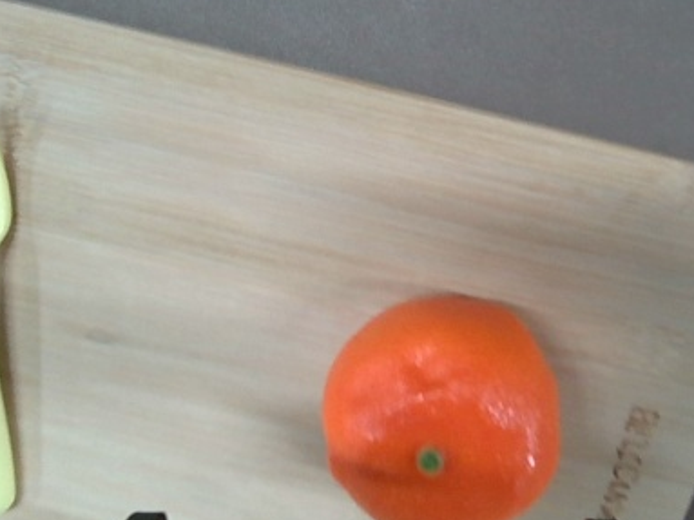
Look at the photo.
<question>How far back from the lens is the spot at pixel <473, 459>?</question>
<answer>0.193 m</answer>
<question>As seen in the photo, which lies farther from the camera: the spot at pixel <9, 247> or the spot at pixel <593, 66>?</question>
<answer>the spot at pixel <9, 247></answer>
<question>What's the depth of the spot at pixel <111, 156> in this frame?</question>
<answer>0.249 m</answer>
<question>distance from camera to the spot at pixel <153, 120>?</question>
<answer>0.243 m</answer>
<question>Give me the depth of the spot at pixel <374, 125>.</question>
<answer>0.230 m</answer>
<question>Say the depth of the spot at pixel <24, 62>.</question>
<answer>0.247 m</answer>
